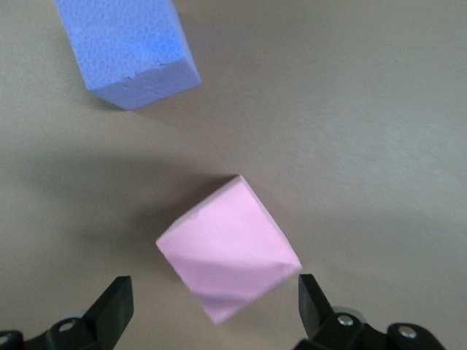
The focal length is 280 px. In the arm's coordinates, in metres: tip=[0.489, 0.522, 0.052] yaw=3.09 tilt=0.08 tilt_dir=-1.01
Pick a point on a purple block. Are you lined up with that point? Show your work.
Purple block: pixel (128, 50)
Spot straight below the gripper: (216, 278)
Offset right in the image ≈ -0.044 m
Offset up in the image ≈ 0.128 m
Image right, in the arm's axes = (cos(yaw), sin(yaw)) = (cos(3.09), sin(3.09)) = (-0.999, 0.052)
Image up, in the arm's axes = (-sin(yaw), cos(yaw)) = (-0.052, -0.999)
Move = offset right × image right + offset up × image up = -0.044 × (-0.999, 0.052) + 0.128 × (-0.052, -0.999) = (0.037, -0.130) m
Goal = tip + move = (0.489, 0.522) + (0.037, -0.130) = (0.526, 0.392) m
Length of the move = √(0.037² + (-0.130)²) = 0.135 m
Lined up (within 0.02 m)? 0.135 ≥ 0.02, so no
